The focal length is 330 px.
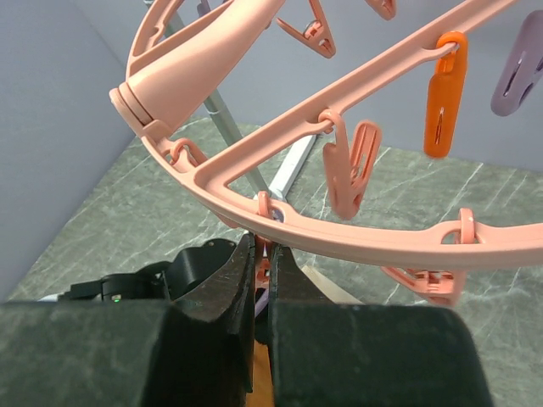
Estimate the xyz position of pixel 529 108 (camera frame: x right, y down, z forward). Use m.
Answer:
(0.330, -0.123, 0.432)

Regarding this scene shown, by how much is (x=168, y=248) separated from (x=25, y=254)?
0.354m

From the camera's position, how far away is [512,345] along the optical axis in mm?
400

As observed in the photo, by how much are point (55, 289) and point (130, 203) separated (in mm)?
224

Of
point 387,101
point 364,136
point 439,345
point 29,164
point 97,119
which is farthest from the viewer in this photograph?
point 97,119

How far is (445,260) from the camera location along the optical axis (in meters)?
0.100

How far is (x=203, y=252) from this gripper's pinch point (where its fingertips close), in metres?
0.155

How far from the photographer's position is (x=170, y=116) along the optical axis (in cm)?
15.7

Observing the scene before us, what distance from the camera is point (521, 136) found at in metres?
0.469

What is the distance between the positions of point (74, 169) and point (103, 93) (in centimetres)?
19.3

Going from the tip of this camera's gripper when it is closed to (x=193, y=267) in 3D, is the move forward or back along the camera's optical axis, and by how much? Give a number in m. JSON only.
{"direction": "forward", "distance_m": 0.126}

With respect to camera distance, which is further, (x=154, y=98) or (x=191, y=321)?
(x=154, y=98)

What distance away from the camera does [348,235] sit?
10.9cm

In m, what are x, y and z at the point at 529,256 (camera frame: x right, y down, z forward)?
(0.072, 0.016, 0.094)

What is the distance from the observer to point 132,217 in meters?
0.709

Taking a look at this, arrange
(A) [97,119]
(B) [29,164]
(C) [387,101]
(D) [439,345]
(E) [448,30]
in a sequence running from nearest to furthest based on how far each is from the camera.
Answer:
1. (D) [439,345]
2. (E) [448,30]
3. (C) [387,101]
4. (B) [29,164]
5. (A) [97,119]

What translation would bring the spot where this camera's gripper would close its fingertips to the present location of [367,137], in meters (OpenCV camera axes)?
(0.050, -0.050, 0.017)

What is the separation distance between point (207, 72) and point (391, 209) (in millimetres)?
450

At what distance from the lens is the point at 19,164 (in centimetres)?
67.7

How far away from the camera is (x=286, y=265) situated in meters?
0.105

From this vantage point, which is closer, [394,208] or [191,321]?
[191,321]

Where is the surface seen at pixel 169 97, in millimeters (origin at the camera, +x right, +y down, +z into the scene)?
(-50, -48, 154)

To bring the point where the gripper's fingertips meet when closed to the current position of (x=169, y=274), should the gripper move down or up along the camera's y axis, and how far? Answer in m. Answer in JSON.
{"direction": "down", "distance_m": 0.048}

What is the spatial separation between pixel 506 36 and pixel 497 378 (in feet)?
1.298

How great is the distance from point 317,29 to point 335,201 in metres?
0.152

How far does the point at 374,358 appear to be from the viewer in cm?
3.1
